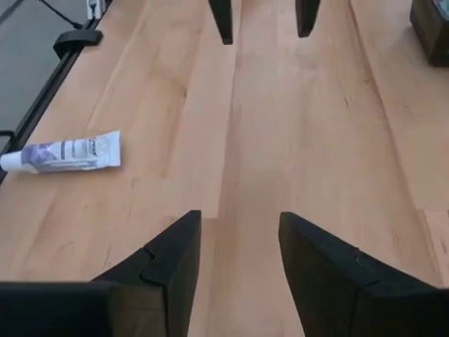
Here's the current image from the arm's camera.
what length is the white tube @ [90, 153]
Use millimetres. Leave out the unit. -> 101
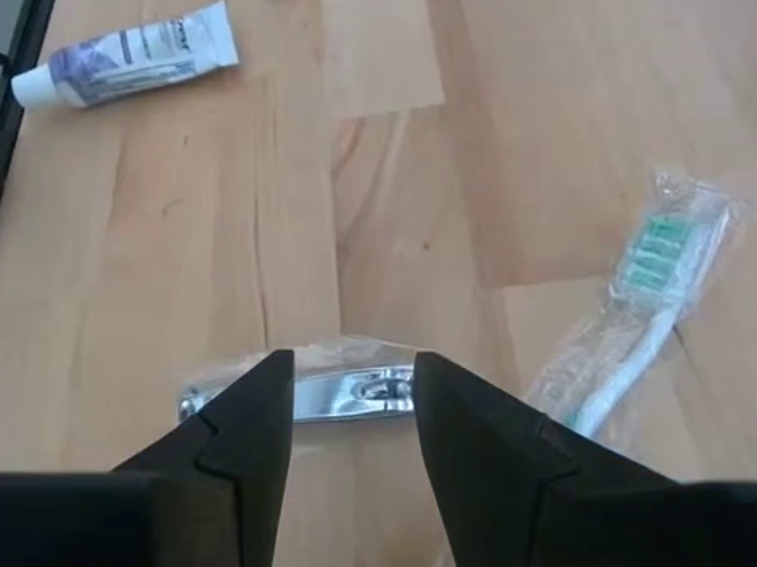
what length is the small white tube @ [145, 58]
Use millimetres. Leave out the unit. -> 99
